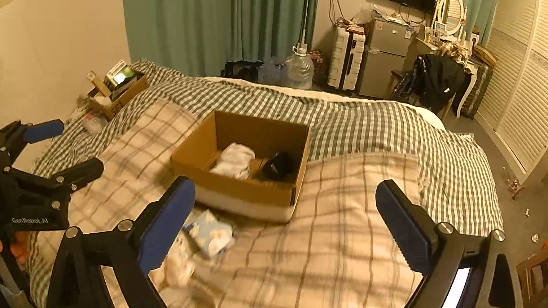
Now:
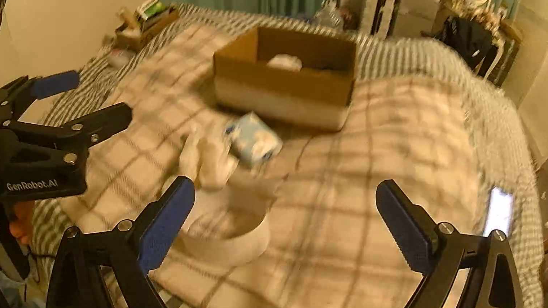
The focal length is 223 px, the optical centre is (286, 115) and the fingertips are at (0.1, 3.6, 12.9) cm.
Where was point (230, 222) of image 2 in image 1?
out of view
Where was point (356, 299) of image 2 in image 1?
out of view
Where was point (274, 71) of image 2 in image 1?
[223, 180]
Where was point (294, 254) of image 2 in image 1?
out of view
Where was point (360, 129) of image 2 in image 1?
[308, 220]
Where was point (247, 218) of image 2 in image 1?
[206, 306]
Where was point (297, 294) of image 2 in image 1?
out of view
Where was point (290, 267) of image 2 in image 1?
out of view
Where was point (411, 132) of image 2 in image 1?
[355, 224]
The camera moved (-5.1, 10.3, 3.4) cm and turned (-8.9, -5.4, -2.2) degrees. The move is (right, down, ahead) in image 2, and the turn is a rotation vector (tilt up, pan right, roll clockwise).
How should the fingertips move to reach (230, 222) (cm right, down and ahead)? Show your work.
In image 1: out of view, so can't triangulate
Depth ≈ 19.3 cm
Right of the camera ≈ -5.4 cm
Down from the camera ≈ 10.3 cm
Offset = (right, down, depth) - fingertips = (-5.4, 10.3, 19.3) - (0.1, 3.6, 12.9) = (-5.5, 6.7, 6.4) cm
Would closing now pinch that exact spot? no
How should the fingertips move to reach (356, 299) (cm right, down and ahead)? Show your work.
In image 1: out of view, so can't triangulate
Depth ≈ 11.4 cm
Right of the camera ≈ 5.1 cm
Down from the camera ≈ 13.3 cm
Offset = (right, down, depth) - fingertips = (5.1, 13.3, 11.4) - (0.1, 3.6, 12.9) = (5.0, 9.7, -1.5) cm
Would closing now pinch that exact spot? no
